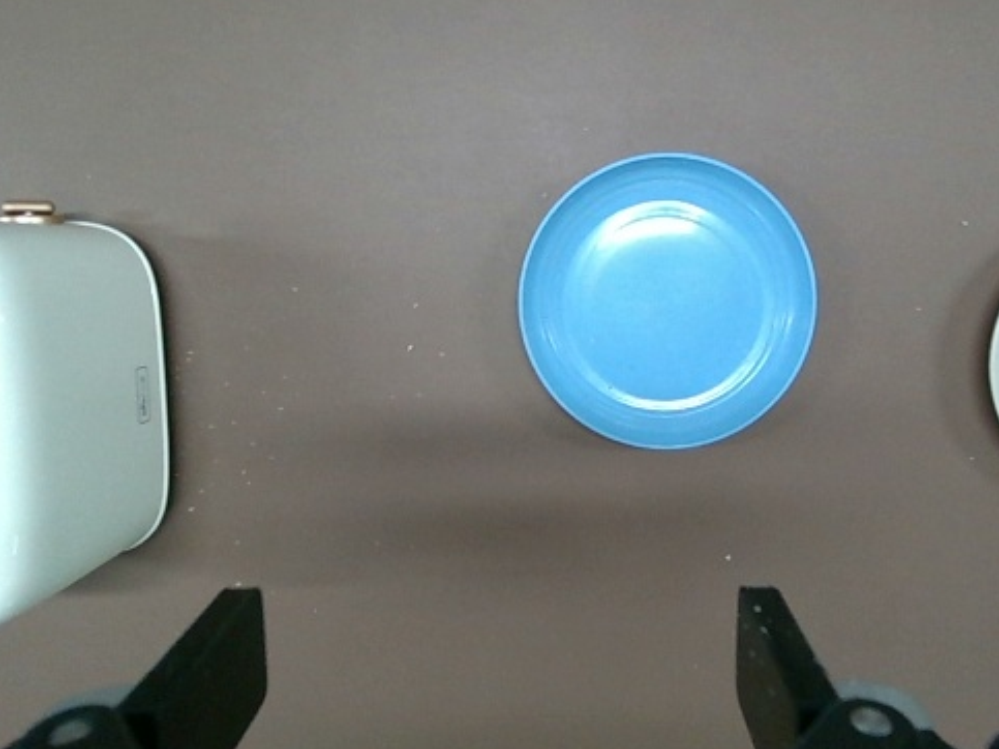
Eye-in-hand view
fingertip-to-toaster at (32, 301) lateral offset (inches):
left 10.7
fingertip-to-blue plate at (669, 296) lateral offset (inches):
right 3.5
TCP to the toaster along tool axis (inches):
10.6
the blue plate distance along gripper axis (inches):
15.3
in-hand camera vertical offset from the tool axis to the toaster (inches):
up 1.5
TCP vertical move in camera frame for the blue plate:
up
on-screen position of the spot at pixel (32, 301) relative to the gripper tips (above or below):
above
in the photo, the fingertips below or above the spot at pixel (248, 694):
above
